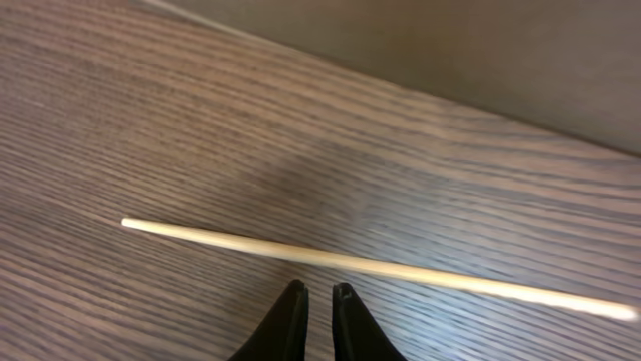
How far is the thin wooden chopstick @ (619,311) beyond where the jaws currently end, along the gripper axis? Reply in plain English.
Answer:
The approach depth from the fingertips to the thin wooden chopstick @ (619,311) is about 35 mm.
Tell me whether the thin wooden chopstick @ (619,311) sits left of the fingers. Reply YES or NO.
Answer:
NO
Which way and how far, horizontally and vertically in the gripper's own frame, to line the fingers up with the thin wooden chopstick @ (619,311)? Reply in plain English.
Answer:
In the gripper's frame, pointing the fingers straight at the thin wooden chopstick @ (619,311) calls for a shift of 135 mm right and 45 mm down.
